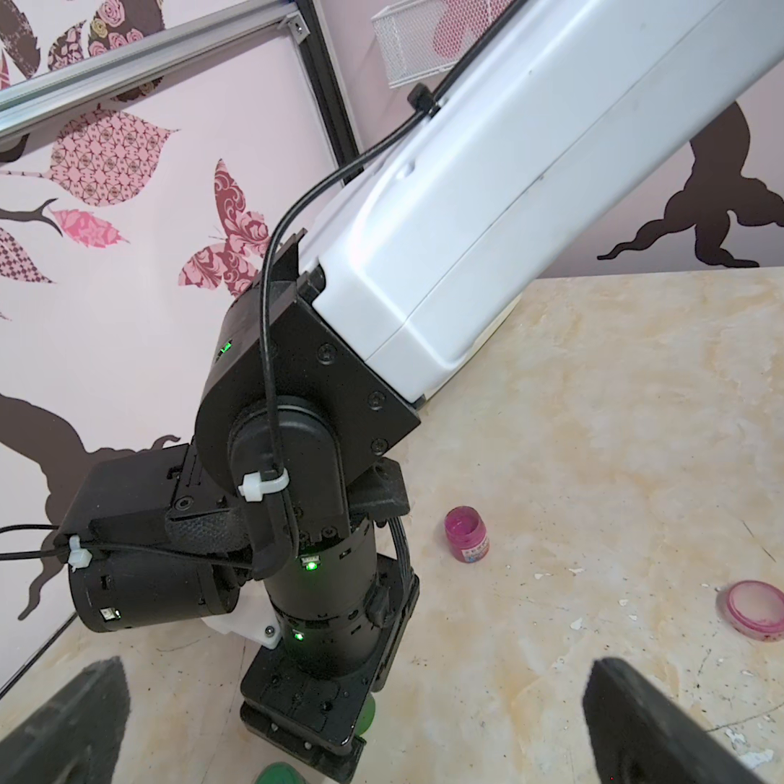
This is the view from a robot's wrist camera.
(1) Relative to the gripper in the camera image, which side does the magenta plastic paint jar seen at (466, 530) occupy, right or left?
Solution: right
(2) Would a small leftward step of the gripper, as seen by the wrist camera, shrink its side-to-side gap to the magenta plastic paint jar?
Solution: no
